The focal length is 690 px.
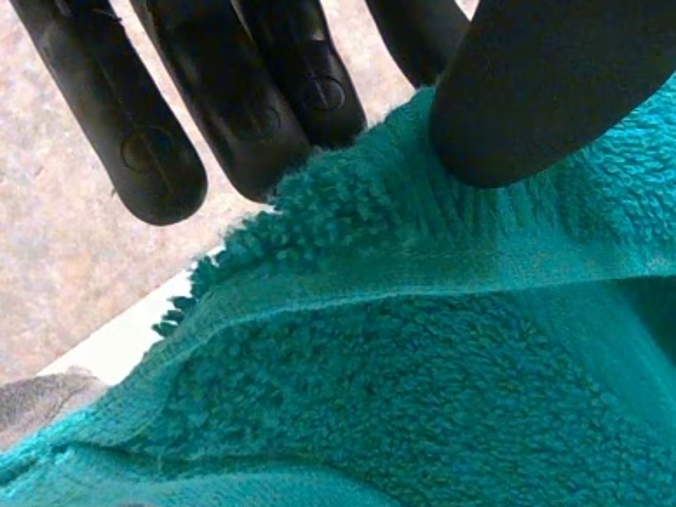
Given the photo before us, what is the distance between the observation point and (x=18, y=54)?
0.569 metres

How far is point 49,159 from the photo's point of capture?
0.600m

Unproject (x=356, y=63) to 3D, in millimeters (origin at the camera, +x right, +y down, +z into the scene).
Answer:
(19, -193, 682)

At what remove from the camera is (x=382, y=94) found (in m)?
0.700

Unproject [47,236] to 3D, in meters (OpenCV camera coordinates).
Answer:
(-0.261, -0.016, 0.616)

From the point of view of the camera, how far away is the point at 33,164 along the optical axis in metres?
0.596

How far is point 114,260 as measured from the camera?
643mm

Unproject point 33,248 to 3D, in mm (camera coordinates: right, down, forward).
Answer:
(-272, -5, 614)

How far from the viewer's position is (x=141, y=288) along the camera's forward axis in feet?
2.160

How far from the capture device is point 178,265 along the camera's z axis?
0.666 meters

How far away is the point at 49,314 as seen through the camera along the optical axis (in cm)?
63.4

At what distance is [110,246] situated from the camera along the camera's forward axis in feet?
2.095
